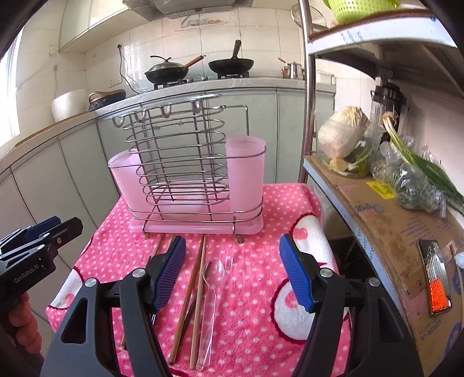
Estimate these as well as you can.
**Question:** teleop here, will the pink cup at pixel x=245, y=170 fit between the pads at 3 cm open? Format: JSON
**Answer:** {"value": false}

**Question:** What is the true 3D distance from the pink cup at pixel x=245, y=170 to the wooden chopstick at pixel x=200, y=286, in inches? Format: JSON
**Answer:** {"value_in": 7}

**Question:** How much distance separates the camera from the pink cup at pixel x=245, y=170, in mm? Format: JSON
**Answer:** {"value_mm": 251}

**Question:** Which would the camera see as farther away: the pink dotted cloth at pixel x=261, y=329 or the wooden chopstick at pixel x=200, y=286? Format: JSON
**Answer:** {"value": "wooden chopstick"}

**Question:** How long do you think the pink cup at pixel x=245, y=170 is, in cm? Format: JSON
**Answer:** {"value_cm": 14}

